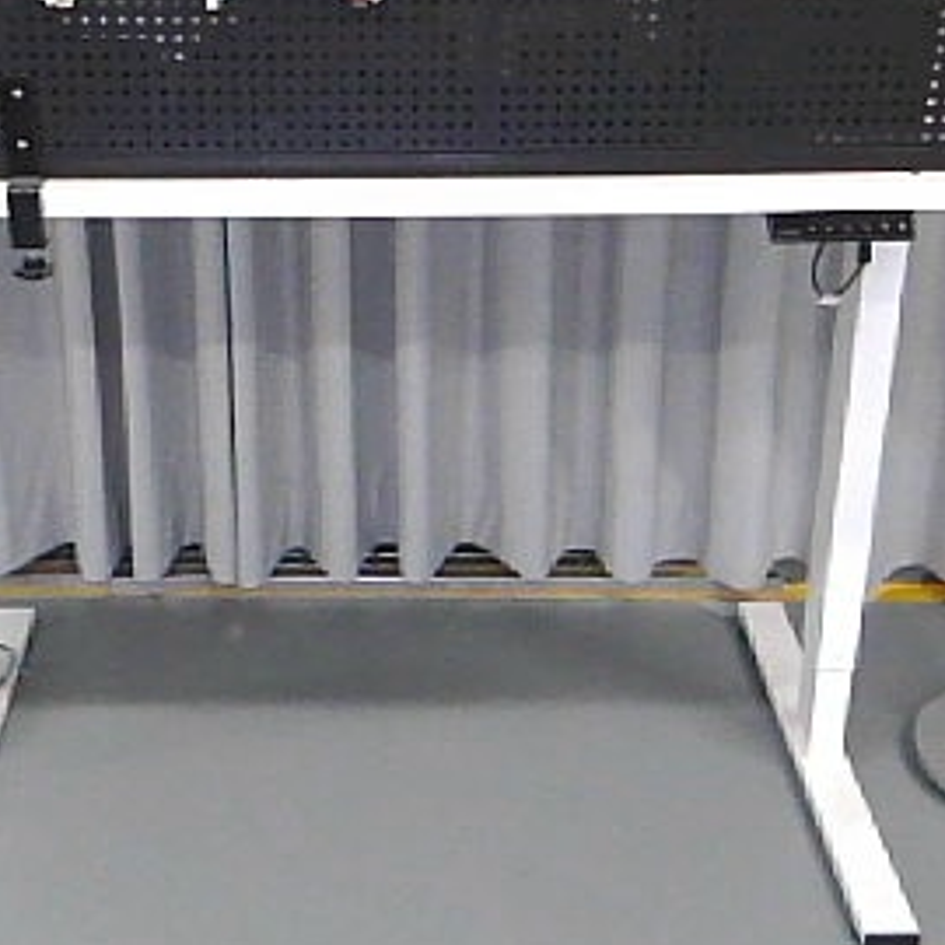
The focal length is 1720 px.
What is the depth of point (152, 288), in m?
2.336
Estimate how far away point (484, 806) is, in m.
2.100
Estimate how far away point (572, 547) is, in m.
2.524
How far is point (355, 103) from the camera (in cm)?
149.4
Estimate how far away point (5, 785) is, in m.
2.105
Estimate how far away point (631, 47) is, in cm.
148.3
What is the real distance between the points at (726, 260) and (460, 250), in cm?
35.4
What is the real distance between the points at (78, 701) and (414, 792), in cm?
46.1
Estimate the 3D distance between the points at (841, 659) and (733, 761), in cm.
19.5
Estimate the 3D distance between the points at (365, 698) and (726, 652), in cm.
49.8
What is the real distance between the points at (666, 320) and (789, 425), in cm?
23.8
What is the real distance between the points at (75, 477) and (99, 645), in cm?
24.3
